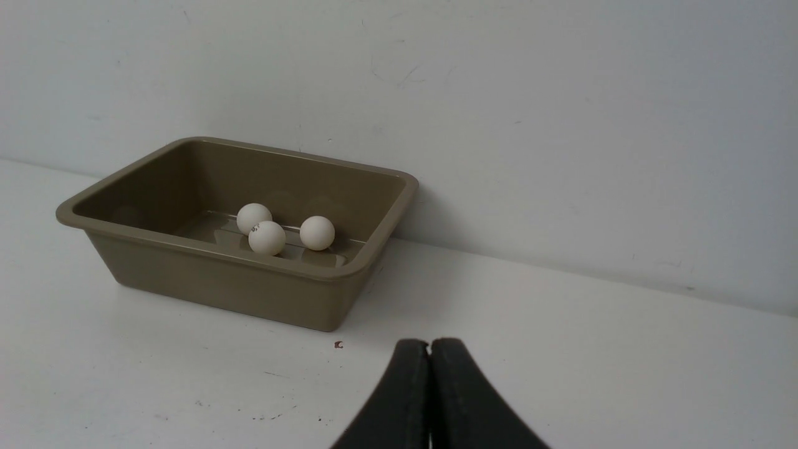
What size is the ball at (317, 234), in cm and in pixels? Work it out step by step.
Real size ≈ 4.0 cm
Endpoints: (317, 216), (317, 250)
Size in pixels = 250 − 216 = 34 px
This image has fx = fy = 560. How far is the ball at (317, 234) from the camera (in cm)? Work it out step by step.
Depth = focal length × real size ÷ size in pixels = 560 × 4.0 ÷ 34 = 65.9 cm
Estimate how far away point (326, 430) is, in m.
0.447
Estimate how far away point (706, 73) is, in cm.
52.9
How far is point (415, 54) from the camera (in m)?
0.592
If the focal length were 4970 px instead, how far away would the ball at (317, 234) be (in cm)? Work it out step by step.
Depth = focal length × real size ÷ size in pixels = 4970 × 4.0 ÷ 34 = 584.7 cm
